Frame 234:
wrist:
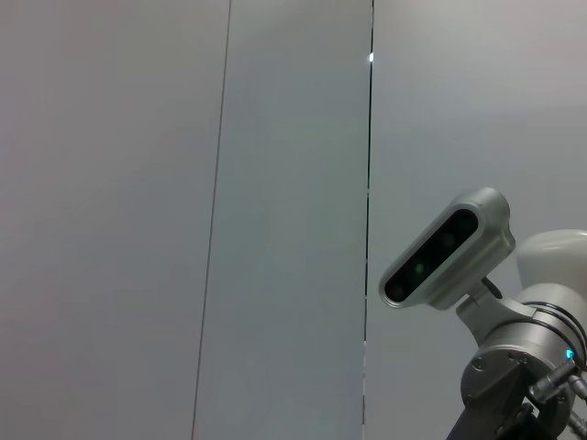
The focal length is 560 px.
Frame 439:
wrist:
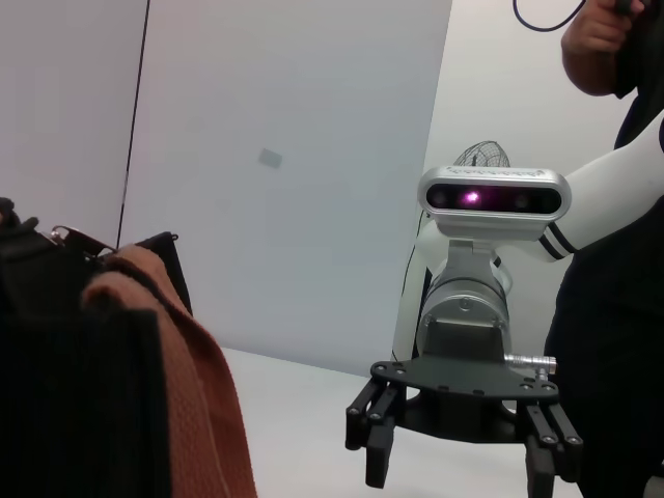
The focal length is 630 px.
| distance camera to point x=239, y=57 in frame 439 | 82.0 centimeters |
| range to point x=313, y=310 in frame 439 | 85.3 centimeters |
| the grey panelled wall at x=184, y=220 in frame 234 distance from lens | 61.5 centimeters |
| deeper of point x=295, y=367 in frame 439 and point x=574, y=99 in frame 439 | point x=574, y=99 in frame 439 |
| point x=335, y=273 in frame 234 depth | 84.6 centimeters |
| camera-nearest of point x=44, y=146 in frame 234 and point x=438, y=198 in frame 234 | point x=44, y=146 in frame 234 |
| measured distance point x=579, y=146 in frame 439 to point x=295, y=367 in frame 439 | 132.2 centimeters |
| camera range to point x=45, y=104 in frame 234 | 49.6 centimeters |
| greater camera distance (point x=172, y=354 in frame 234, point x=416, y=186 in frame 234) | point x=416, y=186 in frame 234 |
